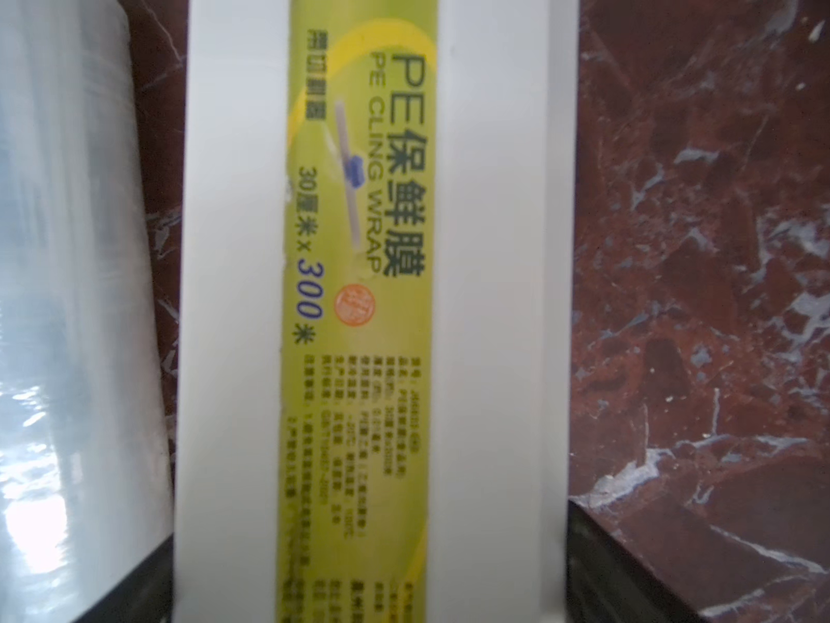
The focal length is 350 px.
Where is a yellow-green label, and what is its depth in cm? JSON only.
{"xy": [361, 122], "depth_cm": 6.8}
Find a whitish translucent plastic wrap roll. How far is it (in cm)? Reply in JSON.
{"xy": [26, 245], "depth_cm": 10.1}
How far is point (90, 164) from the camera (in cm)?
11.2
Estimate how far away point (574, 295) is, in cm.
14.5
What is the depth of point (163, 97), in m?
0.138
